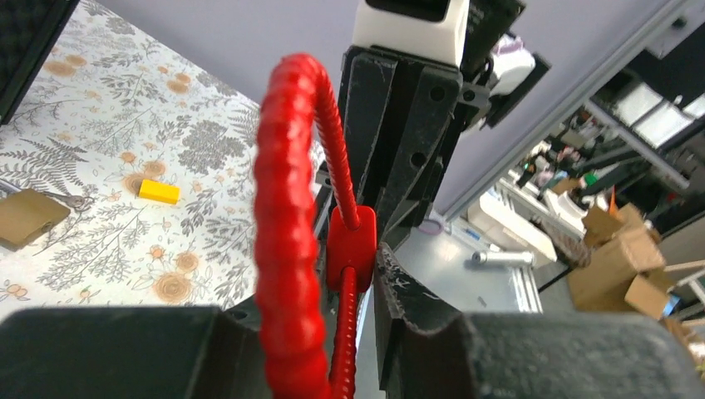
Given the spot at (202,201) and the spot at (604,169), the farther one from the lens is the spot at (604,169).
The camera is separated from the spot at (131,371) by 0.03 metres.
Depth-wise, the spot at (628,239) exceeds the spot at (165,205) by 2.28 metres.
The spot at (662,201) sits 4.11 metres from the camera.
